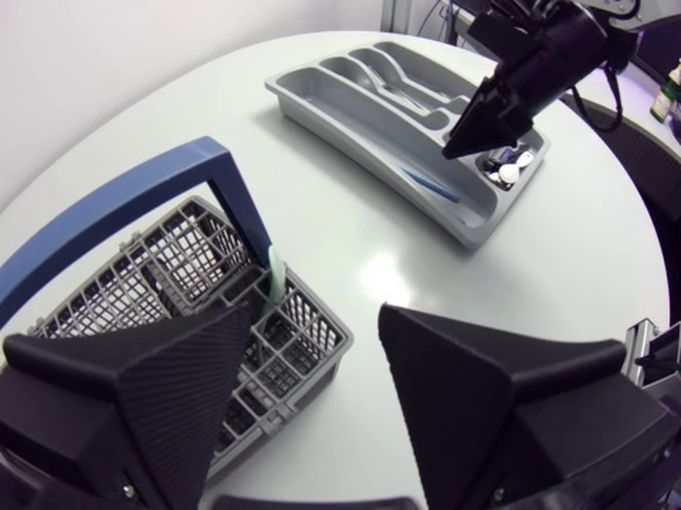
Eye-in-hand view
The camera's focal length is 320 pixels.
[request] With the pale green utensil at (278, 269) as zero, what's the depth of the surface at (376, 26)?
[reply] about 80.9 centimetres
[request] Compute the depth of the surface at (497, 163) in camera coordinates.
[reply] about 38.9 centimetres
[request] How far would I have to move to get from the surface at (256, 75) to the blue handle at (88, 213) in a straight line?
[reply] about 54.9 centimetres
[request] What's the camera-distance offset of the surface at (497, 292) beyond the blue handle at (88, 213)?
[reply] about 23.2 centimetres
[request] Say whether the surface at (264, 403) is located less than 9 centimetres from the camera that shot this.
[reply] no
